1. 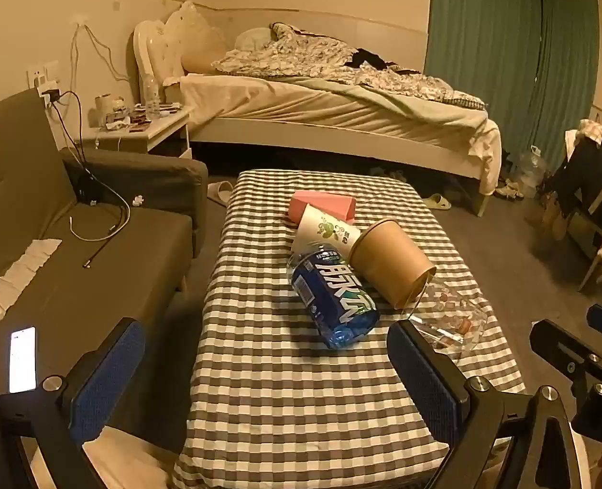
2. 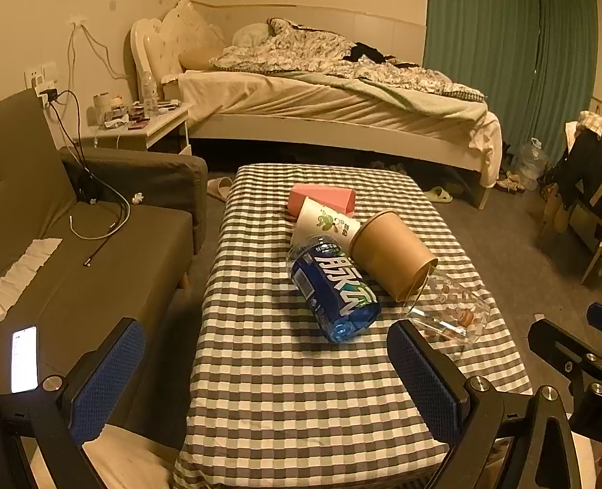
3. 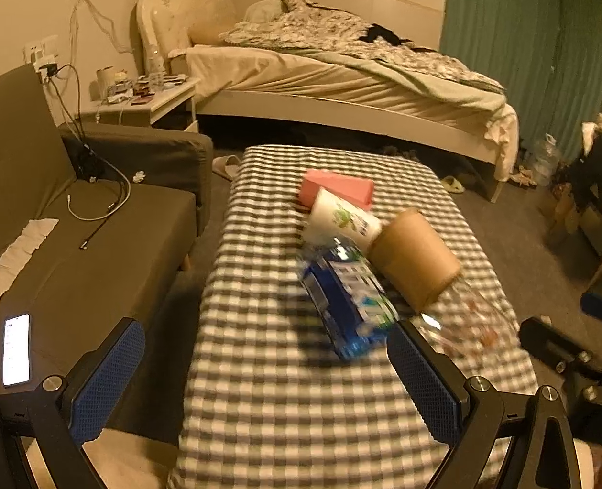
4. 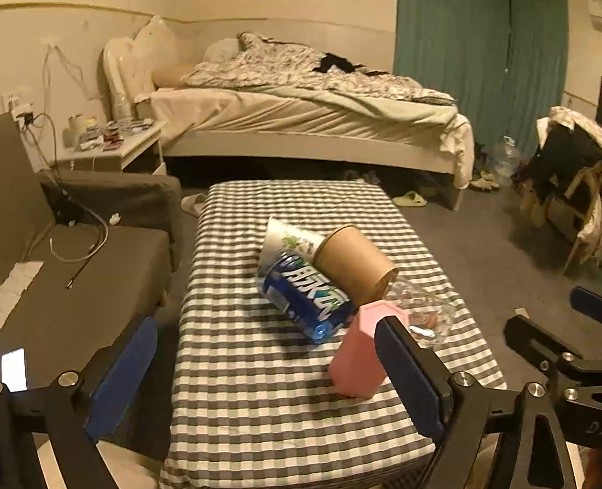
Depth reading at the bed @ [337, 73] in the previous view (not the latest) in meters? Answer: 1.2
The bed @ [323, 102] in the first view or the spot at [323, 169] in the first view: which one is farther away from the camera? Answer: spot at [323, 169] in the first view
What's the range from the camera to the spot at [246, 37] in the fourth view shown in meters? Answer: 1.6
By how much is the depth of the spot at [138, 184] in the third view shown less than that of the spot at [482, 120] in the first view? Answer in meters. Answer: 0.5
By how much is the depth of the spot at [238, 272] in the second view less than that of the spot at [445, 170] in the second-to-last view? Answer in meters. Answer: 1.3
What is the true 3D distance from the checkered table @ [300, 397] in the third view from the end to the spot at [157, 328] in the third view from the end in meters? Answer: 0.5
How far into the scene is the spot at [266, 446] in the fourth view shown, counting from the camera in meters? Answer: 0.2
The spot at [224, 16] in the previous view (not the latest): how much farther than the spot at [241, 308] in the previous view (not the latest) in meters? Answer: 1.5
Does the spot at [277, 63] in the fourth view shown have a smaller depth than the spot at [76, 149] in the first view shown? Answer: nope
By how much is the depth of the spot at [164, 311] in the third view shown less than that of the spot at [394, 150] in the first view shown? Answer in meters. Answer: 0.7
